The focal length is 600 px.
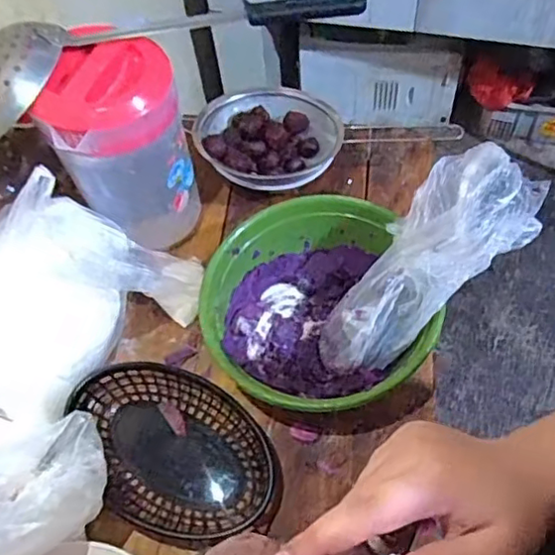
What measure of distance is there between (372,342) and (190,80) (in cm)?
119.3

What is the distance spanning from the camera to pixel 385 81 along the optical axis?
1678 millimetres

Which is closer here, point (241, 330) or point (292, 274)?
point (241, 330)

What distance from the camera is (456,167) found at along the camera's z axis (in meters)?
0.59

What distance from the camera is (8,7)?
86.5cm

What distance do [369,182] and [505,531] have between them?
1.882 feet

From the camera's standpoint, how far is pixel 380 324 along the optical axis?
23.56 inches

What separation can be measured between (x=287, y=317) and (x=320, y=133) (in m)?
0.24

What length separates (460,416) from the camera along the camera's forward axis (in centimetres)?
133.4

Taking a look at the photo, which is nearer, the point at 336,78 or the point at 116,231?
the point at 116,231

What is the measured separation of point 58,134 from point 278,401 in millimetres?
302

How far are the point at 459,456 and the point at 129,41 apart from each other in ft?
1.59

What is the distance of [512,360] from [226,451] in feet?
3.29

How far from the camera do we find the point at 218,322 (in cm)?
62.7

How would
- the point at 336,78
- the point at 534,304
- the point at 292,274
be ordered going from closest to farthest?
1. the point at 292,274
2. the point at 534,304
3. the point at 336,78

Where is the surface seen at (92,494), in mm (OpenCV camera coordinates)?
(-143, 173, 524)

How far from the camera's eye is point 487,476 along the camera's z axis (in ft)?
0.91

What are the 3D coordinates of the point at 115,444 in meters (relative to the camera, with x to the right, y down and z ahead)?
(-0.153, 0.163, 0.635)

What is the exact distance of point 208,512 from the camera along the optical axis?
1.955ft

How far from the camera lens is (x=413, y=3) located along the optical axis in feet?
4.31

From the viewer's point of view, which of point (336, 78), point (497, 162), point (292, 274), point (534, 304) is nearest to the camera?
point (497, 162)

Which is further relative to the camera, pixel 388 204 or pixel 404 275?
pixel 388 204

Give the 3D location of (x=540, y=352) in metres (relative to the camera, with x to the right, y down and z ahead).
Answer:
(0.650, 0.186, 1.407)
